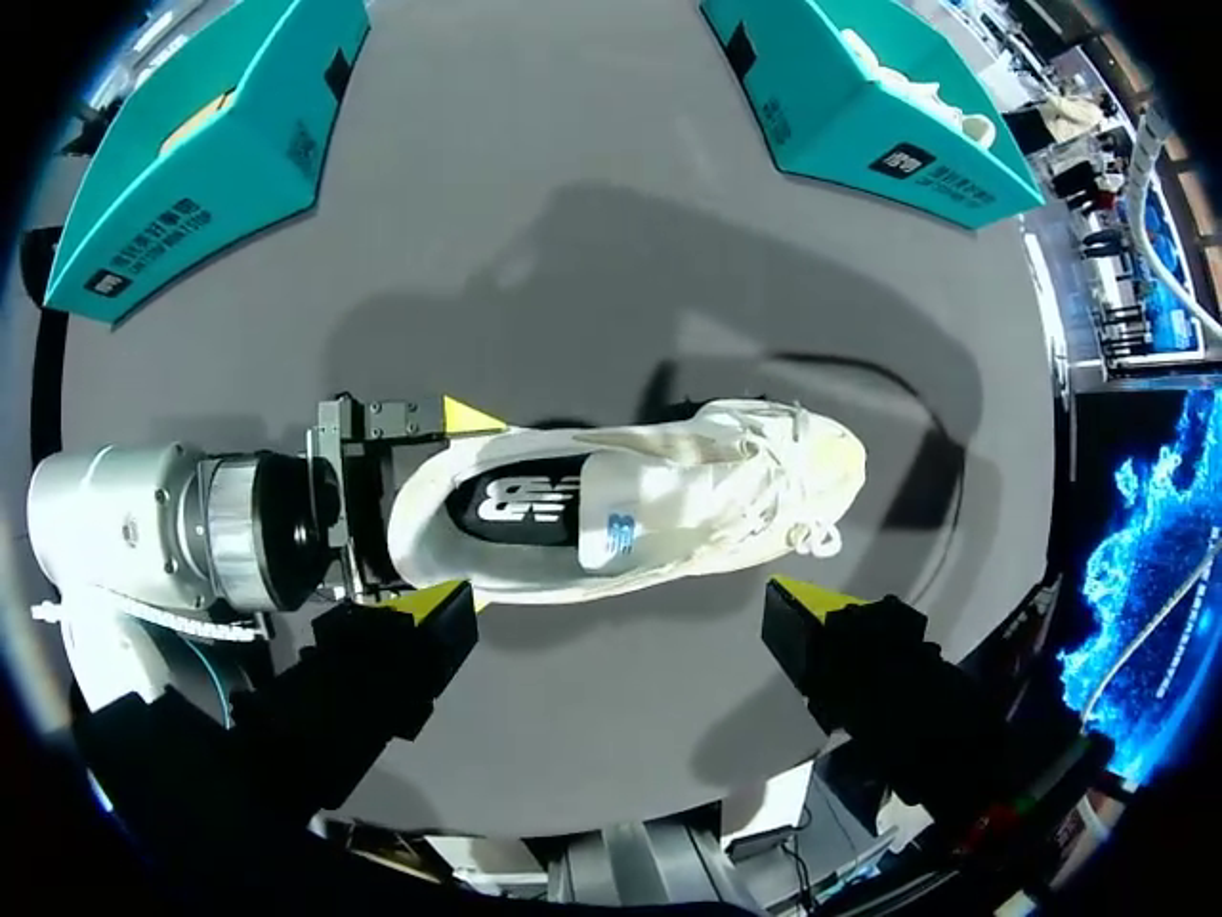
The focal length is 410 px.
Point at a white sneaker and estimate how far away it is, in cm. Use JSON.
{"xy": [548, 516], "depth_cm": 22.2}
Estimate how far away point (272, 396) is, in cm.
21.9
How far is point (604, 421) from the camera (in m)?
0.264
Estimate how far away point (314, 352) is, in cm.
22.6
